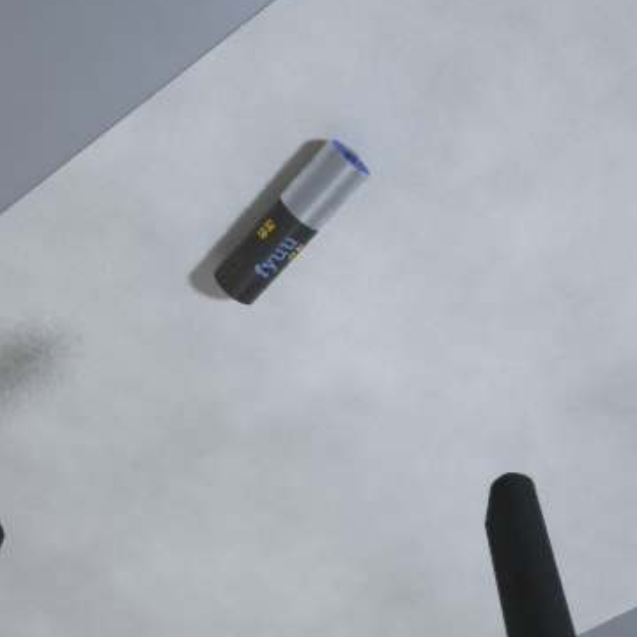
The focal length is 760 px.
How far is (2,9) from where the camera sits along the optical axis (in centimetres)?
18.9

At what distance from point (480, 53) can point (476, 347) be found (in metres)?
0.087

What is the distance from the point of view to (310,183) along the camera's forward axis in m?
0.196

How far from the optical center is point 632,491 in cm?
25.8

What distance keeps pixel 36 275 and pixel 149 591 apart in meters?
0.125

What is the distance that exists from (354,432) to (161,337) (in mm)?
68

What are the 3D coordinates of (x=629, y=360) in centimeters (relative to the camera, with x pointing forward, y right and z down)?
(23.5, 9.6, 1.3)

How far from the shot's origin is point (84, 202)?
0.694 feet

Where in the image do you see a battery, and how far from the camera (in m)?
[291,222], 0.199 m

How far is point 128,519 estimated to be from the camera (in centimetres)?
26.2

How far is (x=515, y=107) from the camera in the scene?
200 mm

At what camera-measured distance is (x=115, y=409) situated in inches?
9.55

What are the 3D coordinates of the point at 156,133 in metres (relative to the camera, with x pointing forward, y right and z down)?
(0.203, -0.043, -0.050)

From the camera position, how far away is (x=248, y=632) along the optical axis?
0.287 metres
